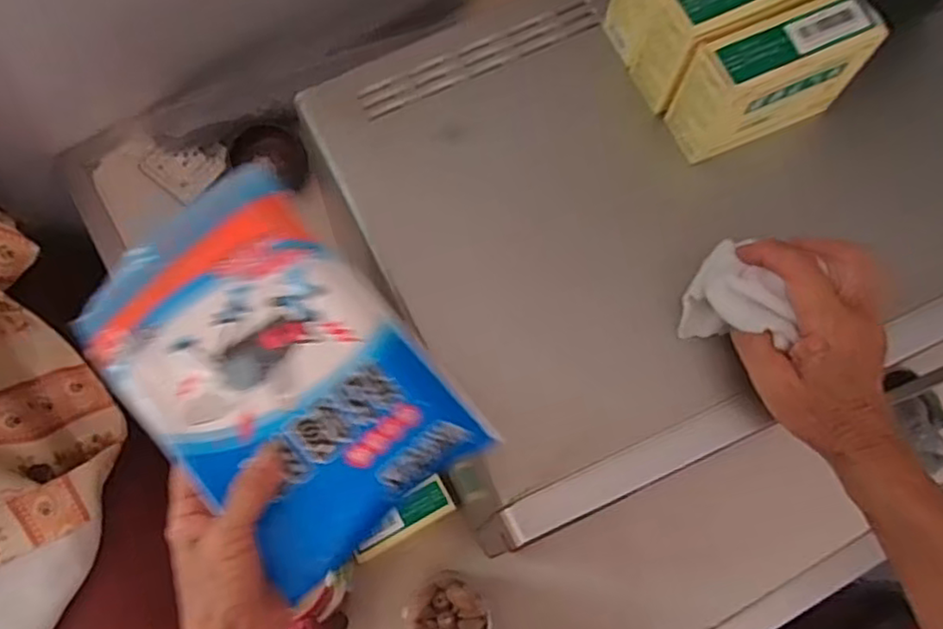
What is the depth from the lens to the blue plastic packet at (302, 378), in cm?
38.1
